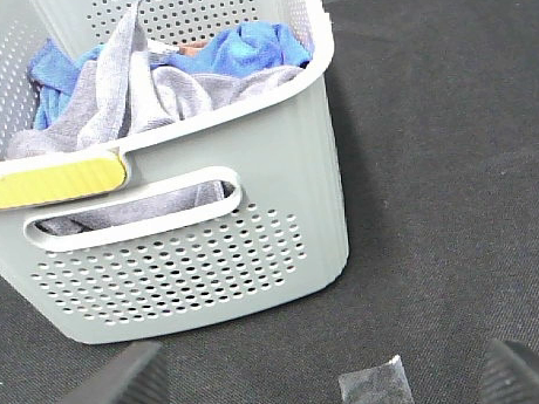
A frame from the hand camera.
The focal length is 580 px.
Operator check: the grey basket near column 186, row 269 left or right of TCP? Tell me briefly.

Going by the photo, left.

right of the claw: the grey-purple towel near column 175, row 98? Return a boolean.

false

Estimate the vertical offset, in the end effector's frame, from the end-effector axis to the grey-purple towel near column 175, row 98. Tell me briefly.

Jog 0.4 in up.

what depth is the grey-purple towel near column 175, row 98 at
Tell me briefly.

Looks like 17.5 in.

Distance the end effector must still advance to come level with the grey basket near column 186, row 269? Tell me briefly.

Still 9.4 in.

